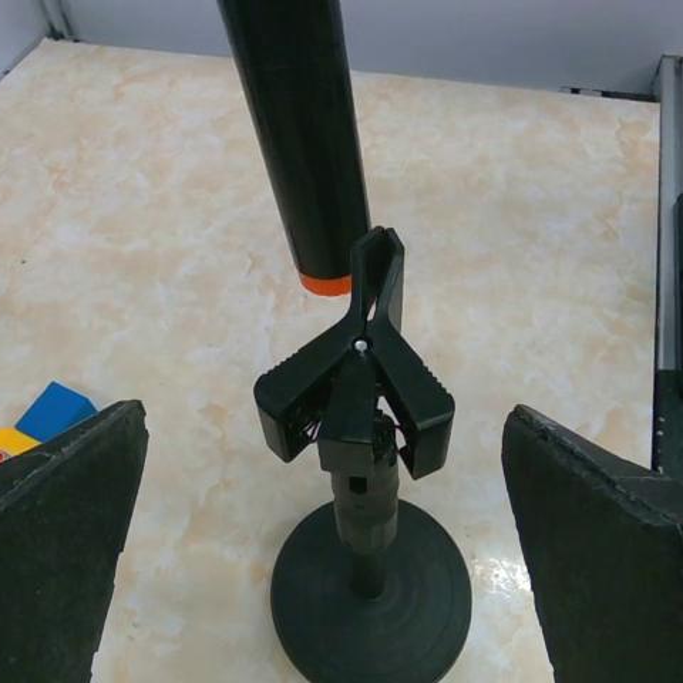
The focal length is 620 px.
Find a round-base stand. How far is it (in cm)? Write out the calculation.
Position in the image: (389, 639)
Edges: (271, 591), (470, 591)
Span in pixels = 470 - 271 = 199 px
Real span: about 10.9 cm
Depth = focal length * real span / span in pixels = 620 * 10.9 / 199 = 34.0 cm
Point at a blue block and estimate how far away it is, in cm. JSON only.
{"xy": [61, 406], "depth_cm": 39.5}
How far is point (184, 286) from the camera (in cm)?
49.1
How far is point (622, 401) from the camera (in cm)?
40.1
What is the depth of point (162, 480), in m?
0.39
